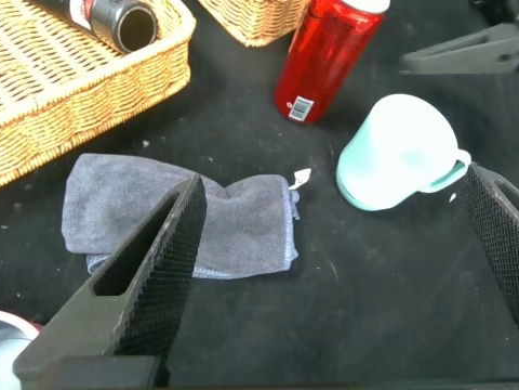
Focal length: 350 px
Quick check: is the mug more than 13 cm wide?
no
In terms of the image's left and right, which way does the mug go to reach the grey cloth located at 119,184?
left
